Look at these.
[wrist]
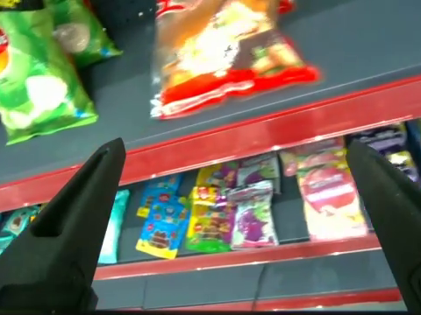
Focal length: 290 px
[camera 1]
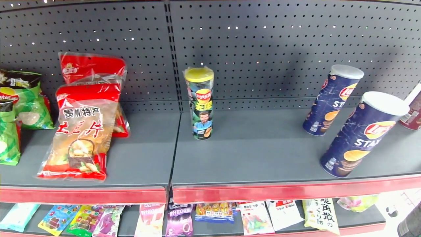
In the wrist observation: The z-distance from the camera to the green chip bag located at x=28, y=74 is 37 centimeters.
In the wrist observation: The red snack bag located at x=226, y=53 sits 29 centimeters from the camera.
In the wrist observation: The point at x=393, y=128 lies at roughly 62 centimeters from the camera.
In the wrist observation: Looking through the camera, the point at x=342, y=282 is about 85 centimeters away.
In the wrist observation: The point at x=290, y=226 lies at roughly 62 centimeters from the camera.
